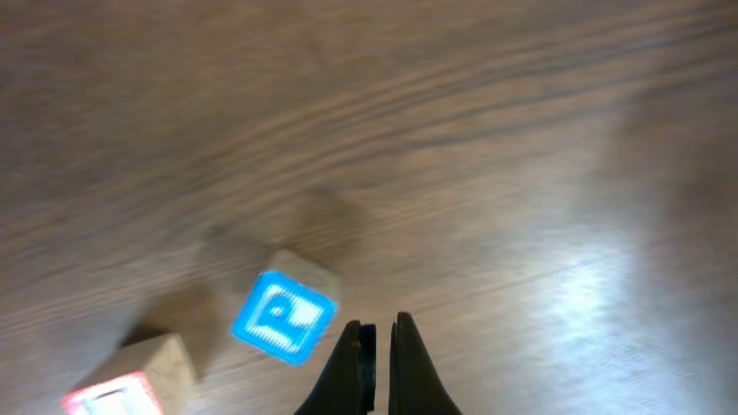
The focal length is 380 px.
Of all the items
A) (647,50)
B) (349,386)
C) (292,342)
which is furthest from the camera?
(647,50)

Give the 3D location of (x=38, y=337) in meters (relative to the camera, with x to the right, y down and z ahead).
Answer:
(-0.149, 0.058, 0.167)

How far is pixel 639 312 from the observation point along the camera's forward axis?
18.4cm

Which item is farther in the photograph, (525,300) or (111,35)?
(525,300)

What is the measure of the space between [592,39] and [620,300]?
123 mm

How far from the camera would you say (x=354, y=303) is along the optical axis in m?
0.173

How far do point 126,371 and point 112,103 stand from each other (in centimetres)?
10.8

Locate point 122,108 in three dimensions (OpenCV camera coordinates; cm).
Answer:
(-10.2, -4.1, 15.3)

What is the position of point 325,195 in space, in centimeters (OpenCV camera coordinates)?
(-1.9, -0.6, 16.4)

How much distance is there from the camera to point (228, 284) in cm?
16.8

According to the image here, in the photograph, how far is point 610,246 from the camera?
0.177 m

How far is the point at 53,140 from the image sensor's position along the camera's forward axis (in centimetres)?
15.3

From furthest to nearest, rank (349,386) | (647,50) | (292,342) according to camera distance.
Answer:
(647,50) > (292,342) > (349,386)

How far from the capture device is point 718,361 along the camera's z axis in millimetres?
191

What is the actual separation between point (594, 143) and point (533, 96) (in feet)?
0.119

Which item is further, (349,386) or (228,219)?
(228,219)

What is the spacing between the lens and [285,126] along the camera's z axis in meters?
0.158

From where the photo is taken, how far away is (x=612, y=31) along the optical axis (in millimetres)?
160

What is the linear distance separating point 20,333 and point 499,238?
22.0cm

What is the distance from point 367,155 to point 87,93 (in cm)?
11.7

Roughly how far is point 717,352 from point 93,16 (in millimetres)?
327

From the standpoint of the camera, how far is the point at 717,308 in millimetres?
186

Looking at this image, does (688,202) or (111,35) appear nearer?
(111,35)
